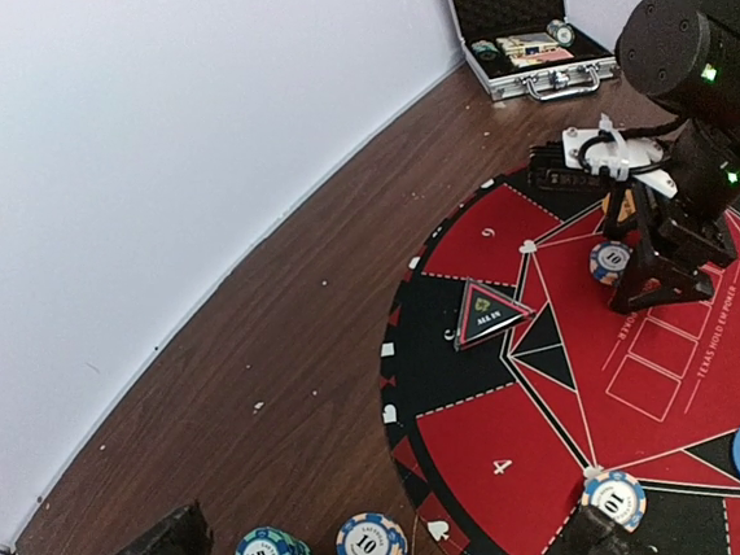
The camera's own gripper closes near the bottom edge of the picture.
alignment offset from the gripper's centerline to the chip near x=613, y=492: right: 13.4 centimetres / down: 10.1 centimetres
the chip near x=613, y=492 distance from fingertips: 19.3 centimetres
